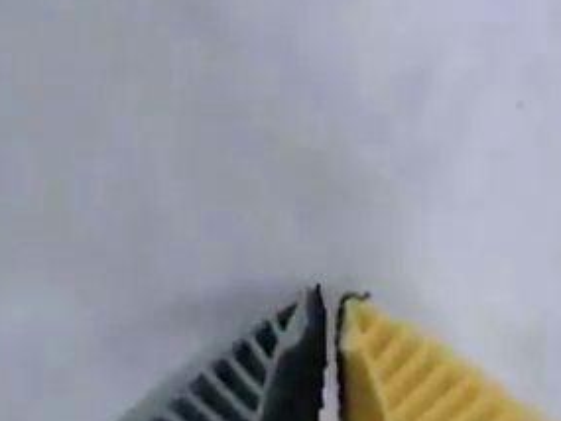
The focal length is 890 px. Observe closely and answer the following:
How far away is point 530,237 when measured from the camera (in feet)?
0.408

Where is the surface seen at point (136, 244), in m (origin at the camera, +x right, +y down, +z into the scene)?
(-0.020, 0.005, 0.131)

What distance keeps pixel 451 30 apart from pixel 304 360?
0.160ft

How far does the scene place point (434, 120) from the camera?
123mm

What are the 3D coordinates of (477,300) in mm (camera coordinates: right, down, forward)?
(28, 13, 127)

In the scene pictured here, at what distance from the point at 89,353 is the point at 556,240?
0.229 ft

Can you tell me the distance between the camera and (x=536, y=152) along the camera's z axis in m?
0.122

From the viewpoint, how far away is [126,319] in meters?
0.133

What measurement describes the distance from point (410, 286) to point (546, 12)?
4.3 cm

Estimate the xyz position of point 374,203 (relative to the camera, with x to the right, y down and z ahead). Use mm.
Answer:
(13, -1, 126)

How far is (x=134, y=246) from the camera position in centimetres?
13.1

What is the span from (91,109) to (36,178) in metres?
0.013

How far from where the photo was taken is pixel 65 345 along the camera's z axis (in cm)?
13.5

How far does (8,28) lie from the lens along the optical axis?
0.127 m

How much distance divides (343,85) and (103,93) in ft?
0.110

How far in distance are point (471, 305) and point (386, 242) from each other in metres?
0.016

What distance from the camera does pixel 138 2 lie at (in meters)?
0.124

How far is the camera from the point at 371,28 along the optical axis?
12.1cm
